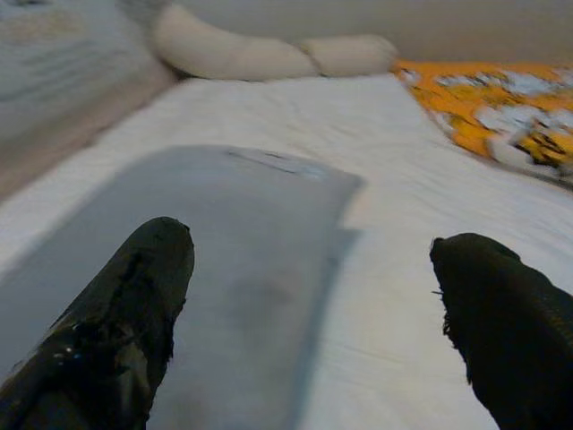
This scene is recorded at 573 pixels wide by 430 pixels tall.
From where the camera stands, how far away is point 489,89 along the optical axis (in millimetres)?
905

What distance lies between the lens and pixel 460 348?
88 millimetres

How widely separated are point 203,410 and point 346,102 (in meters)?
0.82

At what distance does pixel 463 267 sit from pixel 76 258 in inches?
9.28

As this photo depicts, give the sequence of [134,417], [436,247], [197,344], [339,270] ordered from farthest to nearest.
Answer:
[339,270] > [197,344] > [436,247] > [134,417]

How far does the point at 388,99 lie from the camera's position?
886mm

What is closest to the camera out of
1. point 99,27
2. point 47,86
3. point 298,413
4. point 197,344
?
point 197,344

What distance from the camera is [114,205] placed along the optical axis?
11.36 inches

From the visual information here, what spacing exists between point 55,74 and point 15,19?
0.10m

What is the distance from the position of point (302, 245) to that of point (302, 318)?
60 mm

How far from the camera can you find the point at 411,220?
482mm

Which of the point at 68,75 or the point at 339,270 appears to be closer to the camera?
the point at 339,270

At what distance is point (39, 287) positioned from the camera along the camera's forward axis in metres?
0.23

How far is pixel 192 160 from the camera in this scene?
332mm

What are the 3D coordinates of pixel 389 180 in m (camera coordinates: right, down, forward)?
(0.160, -0.053, 0.573)

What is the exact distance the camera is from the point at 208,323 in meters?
0.20

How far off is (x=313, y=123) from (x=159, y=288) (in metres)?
0.75

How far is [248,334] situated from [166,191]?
140 mm

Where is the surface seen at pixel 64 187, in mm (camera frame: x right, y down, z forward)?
(-359, -44, 589)

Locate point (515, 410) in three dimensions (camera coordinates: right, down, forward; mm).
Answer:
(43, 37, 69)

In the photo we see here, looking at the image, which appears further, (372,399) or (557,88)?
(557,88)

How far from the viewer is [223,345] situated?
19.7 centimetres

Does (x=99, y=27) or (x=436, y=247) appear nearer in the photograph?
(x=436, y=247)
